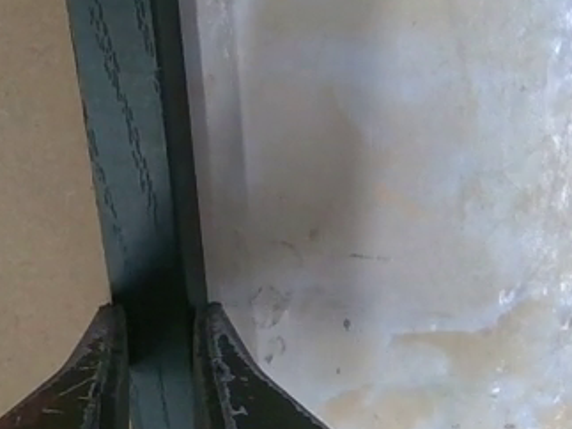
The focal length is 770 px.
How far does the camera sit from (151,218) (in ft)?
0.420

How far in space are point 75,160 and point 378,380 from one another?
0.245 feet

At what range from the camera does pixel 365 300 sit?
0.151 m

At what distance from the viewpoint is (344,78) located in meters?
0.135

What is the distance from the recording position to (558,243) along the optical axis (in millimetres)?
142

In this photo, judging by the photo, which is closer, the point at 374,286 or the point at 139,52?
the point at 139,52

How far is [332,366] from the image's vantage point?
0.518 feet

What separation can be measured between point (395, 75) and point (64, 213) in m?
0.070

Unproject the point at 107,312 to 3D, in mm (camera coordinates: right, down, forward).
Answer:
(-31, 17, 129)

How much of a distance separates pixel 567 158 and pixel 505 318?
1.27 inches

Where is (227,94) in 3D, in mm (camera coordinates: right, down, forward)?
(-11, -22, 138)

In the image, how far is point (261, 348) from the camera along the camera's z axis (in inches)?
6.23

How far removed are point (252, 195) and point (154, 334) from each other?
35mm

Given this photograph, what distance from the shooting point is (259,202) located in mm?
146

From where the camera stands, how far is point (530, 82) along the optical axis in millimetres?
132

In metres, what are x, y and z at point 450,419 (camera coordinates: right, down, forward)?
(0.032, 0.041, 0.159)

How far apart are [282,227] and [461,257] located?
33 millimetres

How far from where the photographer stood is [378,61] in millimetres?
133
